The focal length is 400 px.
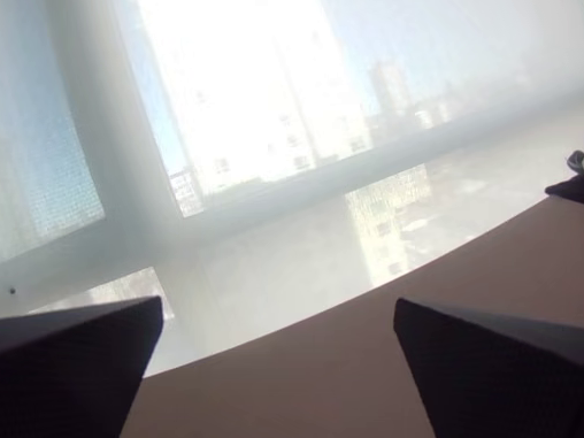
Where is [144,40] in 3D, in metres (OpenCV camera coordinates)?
(-0.257, -0.311, 0.609)

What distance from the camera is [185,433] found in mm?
385

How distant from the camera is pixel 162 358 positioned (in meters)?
0.687

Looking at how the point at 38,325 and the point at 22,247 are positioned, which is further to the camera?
the point at 22,247

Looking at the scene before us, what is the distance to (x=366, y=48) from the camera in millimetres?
696

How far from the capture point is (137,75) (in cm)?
61.7

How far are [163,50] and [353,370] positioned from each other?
0.583 meters

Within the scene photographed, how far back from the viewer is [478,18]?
0.739 metres

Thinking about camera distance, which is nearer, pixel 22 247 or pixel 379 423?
pixel 379 423

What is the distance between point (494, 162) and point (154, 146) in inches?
27.45

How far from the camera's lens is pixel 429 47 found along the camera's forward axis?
723 mm

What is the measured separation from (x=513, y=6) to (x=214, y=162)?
80.2 centimetres

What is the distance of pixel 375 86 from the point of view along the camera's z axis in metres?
0.710

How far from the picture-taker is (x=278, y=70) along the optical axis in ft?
2.196

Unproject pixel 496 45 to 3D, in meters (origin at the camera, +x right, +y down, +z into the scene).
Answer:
(0.470, -0.391, 0.757)

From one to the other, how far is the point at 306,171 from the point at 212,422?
45.3cm

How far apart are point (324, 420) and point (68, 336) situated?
0.345 m

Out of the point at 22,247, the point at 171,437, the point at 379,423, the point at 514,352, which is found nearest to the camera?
the point at 514,352

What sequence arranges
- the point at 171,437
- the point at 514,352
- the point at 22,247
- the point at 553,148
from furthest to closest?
the point at 553,148
the point at 22,247
the point at 171,437
the point at 514,352

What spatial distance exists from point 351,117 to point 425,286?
337 mm

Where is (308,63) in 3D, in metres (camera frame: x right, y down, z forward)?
(0.032, -0.280, 0.678)

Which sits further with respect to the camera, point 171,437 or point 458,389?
point 171,437

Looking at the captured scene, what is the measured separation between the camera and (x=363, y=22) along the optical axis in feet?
2.256
